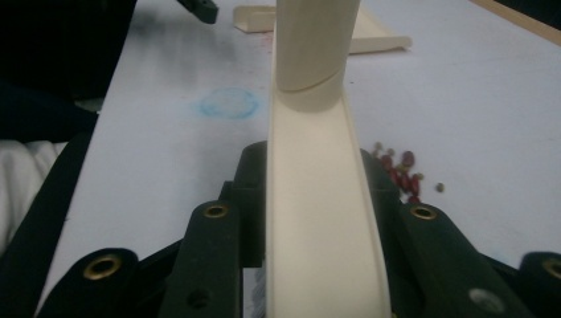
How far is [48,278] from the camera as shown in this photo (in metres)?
0.137

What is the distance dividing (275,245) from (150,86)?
240mm

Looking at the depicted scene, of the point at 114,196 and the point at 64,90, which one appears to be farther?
the point at 64,90

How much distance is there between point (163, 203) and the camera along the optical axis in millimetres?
173

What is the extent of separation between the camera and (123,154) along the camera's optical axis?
202 mm

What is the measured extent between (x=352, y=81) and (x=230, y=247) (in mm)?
245

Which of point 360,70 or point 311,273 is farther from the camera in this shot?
point 360,70

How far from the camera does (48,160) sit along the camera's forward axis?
0.254 meters

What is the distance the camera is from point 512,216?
0.564ft

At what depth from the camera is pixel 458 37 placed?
1.147ft

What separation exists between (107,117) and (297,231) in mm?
219

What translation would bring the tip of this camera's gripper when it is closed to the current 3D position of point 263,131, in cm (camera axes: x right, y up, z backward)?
(-2.1, 2.7, -10.8)

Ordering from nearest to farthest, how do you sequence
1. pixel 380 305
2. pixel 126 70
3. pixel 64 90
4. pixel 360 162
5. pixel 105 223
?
pixel 380 305 < pixel 360 162 < pixel 105 223 < pixel 126 70 < pixel 64 90

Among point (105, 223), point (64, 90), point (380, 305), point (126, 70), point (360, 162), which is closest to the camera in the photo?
point (380, 305)

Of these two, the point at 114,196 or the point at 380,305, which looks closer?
the point at 380,305

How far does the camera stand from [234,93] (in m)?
0.255

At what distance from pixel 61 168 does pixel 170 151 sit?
0.374 feet

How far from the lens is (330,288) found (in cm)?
6.3

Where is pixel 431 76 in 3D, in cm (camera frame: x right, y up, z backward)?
(15.1, 8.2, -28.4)

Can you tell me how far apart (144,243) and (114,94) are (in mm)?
158

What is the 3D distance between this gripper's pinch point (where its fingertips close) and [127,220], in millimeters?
114

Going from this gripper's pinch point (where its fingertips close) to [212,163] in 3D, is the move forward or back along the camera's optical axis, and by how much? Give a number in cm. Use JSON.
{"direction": "forward", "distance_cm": 8.4}

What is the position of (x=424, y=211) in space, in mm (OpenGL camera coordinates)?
(37, -13, -73)

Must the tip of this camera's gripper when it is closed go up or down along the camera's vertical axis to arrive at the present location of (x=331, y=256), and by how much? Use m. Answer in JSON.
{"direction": "down", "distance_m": 0.016}

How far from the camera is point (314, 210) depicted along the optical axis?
76 millimetres

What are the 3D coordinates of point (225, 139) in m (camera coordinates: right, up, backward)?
(-0.040, 0.014, -0.213)

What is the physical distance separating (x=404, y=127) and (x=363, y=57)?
4.55 inches
